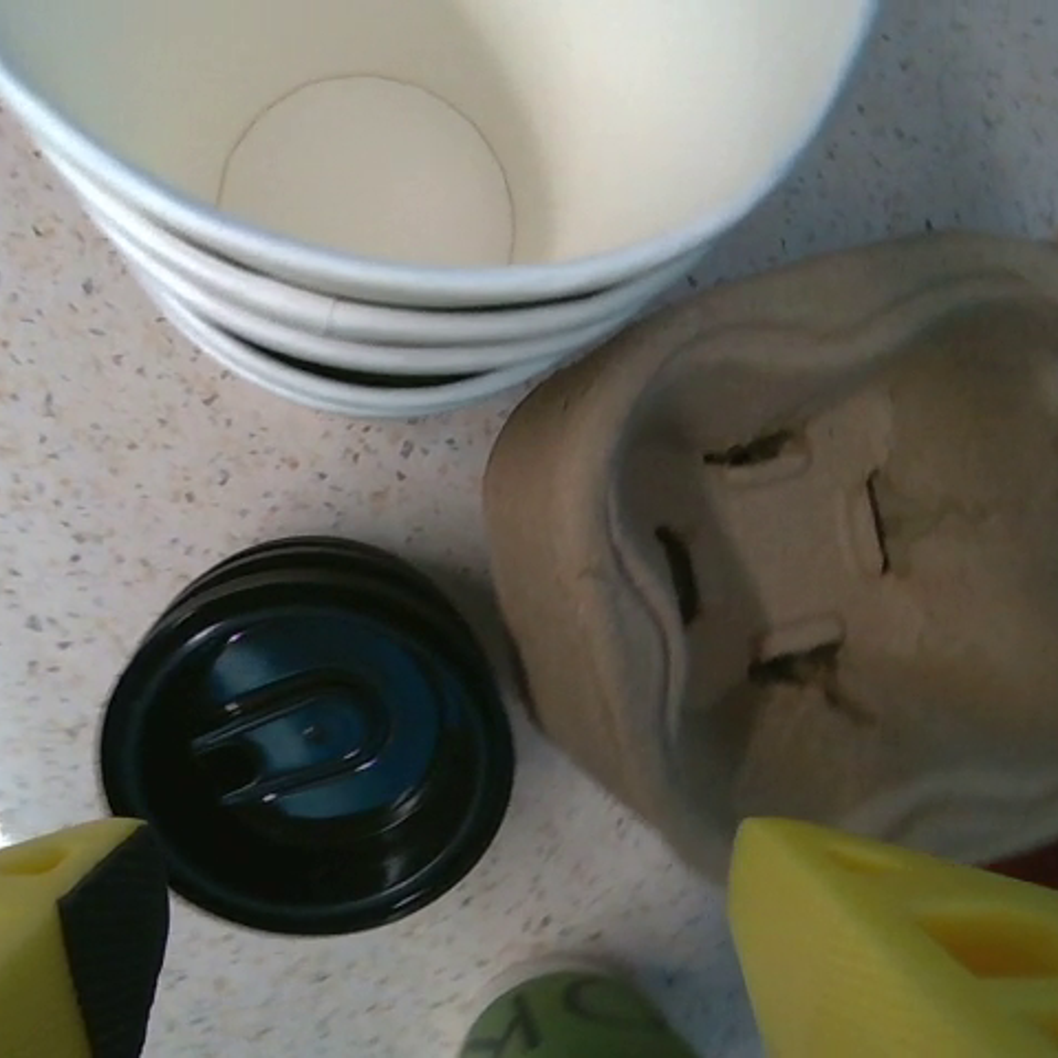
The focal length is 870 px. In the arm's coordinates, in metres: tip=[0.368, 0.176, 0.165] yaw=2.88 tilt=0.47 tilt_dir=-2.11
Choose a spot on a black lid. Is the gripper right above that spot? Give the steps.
Black lid: at (305, 732)
Where the gripper would land: (375, 685)
Offset right in the image: about -0.016 m
Offset up in the image: about -0.011 m
Image right, in the arm's axes = (cos(yaw), sin(yaw)) = (cos(2.88), sin(2.88)) = (-0.966, 0.259)
Image up, in the arm's axes = (-sin(yaw), cos(yaw)) = (-0.259, -0.966)
Move = offset right * image right + offset up * image up = -0.016 * (-0.966, 0.259) + (-0.011) * (-0.259, -0.966) = (0.018, 0.006) m
Goal = tip + move = (0.368, 0.176) + (0.018, 0.006) = (0.386, 0.182) m
Length of the move = sqrt(0.018^2 + 0.006^2) = 0.019 m
Lined up (within 0.02 m)? 0.019 < 0.02, so yes
